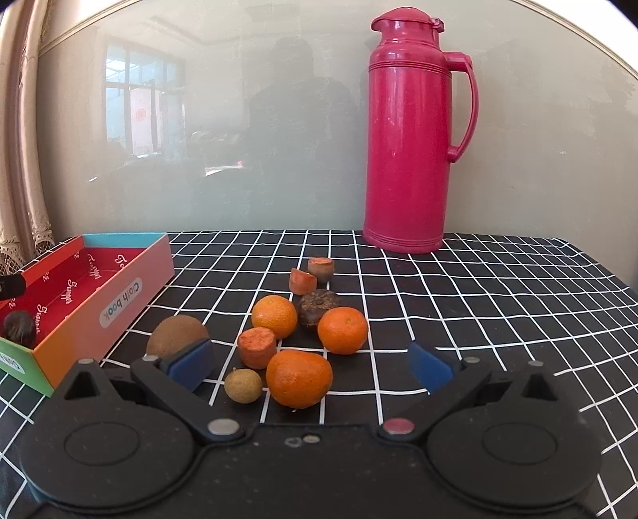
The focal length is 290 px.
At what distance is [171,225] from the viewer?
555 millimetres

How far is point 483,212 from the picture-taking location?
503mm

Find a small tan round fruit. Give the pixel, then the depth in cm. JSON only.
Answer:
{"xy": [243, 385], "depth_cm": 17.8}

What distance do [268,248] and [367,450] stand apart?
1.309 feet

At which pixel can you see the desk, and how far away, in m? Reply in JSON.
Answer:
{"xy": [499, 304], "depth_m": 0.290}

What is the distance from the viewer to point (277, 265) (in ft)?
1.265

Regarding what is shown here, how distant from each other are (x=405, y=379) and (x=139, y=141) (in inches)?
23.89

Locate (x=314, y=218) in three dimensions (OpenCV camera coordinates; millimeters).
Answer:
(3, -97, 534)

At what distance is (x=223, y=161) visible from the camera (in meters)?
0.499

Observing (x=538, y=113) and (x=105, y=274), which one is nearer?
(x=105, y=274)

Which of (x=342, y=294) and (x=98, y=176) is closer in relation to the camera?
(x=342, y=294)

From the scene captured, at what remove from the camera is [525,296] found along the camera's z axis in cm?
29.9

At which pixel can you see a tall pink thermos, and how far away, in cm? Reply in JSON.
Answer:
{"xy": [409, 132], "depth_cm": 35.7}

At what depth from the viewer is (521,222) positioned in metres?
0.501

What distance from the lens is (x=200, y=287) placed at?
1.083 ft

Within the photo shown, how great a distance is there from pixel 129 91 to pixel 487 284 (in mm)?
713

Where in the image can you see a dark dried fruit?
(319, 306)

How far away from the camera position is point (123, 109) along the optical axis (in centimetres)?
45.2

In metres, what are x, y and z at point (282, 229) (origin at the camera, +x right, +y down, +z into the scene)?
(-0.055, -0.078, 0.547)

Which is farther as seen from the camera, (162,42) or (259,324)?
(162,42)

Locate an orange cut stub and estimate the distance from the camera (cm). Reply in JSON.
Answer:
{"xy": [257, 346], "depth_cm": 21.1}

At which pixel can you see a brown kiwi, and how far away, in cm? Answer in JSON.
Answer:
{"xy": [176, 334], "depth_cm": 19.0}

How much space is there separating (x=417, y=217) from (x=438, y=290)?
12.7cm
